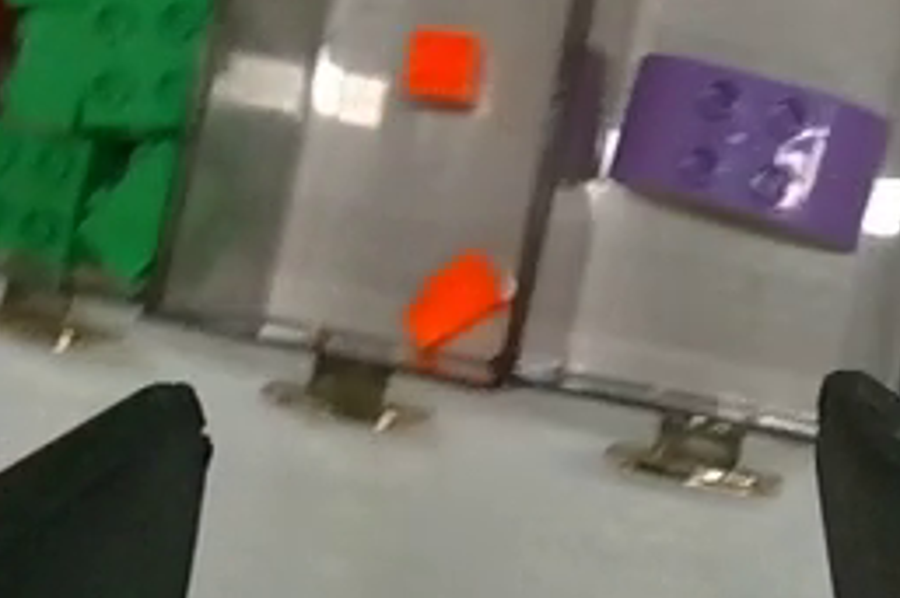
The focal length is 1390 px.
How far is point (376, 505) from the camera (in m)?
0.345
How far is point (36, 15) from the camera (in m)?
0.333
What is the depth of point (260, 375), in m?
0.354
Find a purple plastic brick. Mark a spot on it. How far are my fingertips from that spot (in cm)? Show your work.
Where the fingertips would meet: pixel (508, 409), depth ≈ 14.9 cm
Purple plastic brick: pixel (733, 141), depth ≈ 31.7 cm
Ahead = object depth - fingertip depth = 31.7 - 14.9 = 16.8 cm
Right of the fingertips ≈ 4.6 cm
Down from the fingertips ≈ -4.0 cm
Distance = √(ahead² + right² + down²) = √(16.8² + 4.6² + (-4.0)²) = 17.9 cm
